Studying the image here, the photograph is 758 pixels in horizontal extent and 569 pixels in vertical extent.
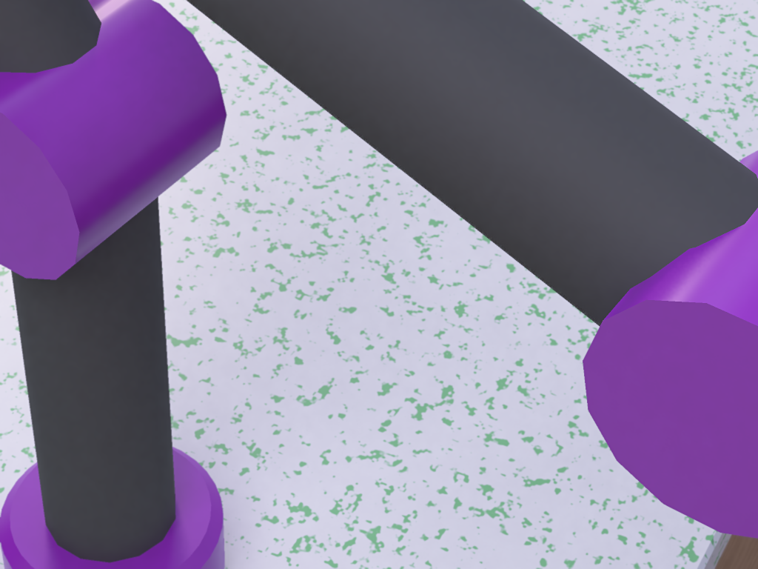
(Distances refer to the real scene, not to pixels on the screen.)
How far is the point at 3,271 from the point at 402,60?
408 millimetres

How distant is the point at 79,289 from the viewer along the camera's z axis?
49.8 centimetres

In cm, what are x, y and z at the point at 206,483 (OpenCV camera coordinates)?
(-5.9, 6.8, 60.9)

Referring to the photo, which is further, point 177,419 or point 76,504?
point 177,419

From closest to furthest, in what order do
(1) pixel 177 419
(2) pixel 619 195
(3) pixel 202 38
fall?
(2) pixel 619 195 → (1) pixel 177 419 → (3) pixel 202 38

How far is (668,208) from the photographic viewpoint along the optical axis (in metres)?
0.345

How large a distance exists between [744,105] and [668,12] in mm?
80

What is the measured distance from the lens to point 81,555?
581mm

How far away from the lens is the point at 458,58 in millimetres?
356

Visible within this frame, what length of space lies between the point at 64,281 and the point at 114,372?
39mm

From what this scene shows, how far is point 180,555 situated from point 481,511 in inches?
4.77

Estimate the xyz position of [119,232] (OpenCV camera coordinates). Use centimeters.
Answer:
(-7.1, -1.4, 49.0)

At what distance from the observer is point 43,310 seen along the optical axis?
50.8 cm

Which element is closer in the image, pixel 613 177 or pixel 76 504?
pixel 613 177

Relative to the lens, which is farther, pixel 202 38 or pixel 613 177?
pixel 202 38

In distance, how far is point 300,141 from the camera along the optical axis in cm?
80.3

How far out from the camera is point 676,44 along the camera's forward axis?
871mm

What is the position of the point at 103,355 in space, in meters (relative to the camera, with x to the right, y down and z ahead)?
(-0.080, 0.021, 0.518)

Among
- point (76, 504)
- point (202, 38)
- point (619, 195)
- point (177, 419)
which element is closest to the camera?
point (619, 195)

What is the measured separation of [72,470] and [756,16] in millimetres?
482

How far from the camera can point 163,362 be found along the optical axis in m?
0.543

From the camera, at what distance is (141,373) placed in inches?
20.93

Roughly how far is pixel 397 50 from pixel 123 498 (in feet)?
0.816
